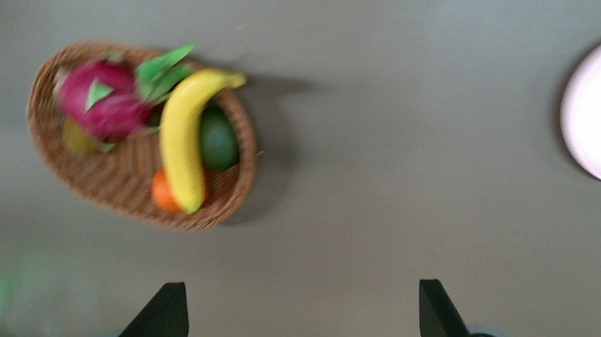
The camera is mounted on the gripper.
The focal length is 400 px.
Is the gripper horizontally offset to the right of the yellow banana? Answer: Yes.
In the frame, are the jaws right or left of the dark green fruit seen at 219,144? Answer: Right.
Is it true that advancing the gripper 0.2 m would make its fingertips overshoot the dark green fruit seen at 219,144? Answer: No.
In the camera frame, which vertical direction should the end effector take to avoid the dark green fruit seen at 219,144: down or up? Answer: Down.
